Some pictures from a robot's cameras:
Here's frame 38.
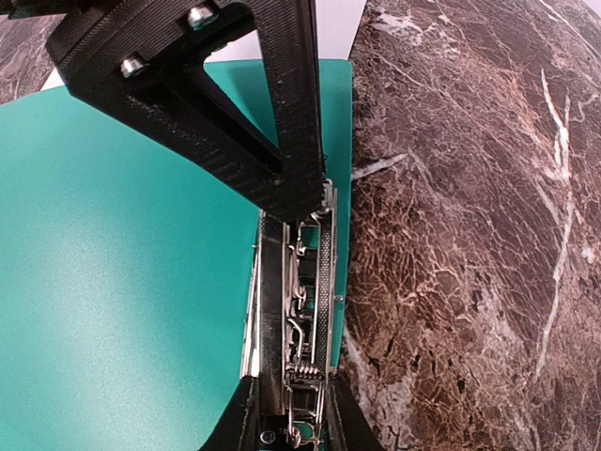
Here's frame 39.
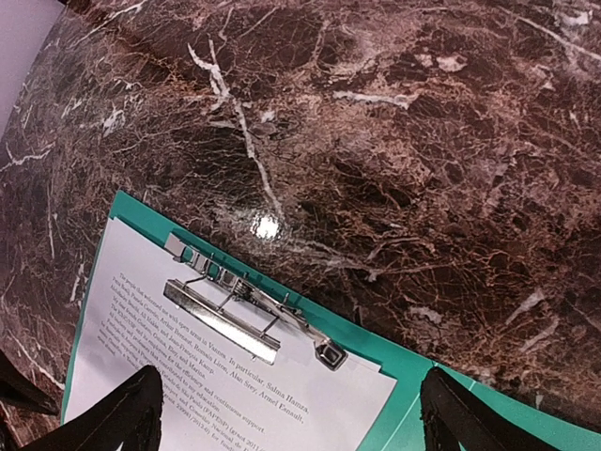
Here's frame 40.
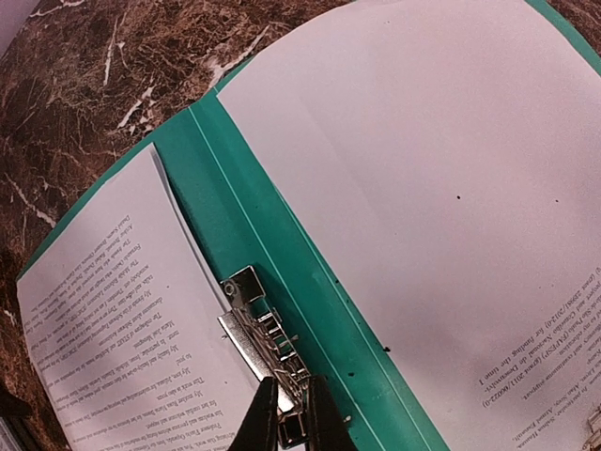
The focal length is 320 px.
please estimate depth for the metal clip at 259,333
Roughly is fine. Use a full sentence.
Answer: The metal clip at 259,333 appears at a camera distance of 144 mm.
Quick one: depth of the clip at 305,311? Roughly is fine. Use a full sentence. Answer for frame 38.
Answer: The z-distance from the camera to the clip at 305,311 is 102 mm.
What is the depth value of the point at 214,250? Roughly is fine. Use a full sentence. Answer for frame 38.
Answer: Seen from the camera, the point at 214,250 lies at a depth of 117 mm.
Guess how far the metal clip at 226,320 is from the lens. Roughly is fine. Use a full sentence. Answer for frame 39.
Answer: The distance from the camera to the metal clip at 226,320 is 139 mm.
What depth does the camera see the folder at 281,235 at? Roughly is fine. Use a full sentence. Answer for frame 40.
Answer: The z-distance from the camera to the folder at 281,235 is 160 mm.
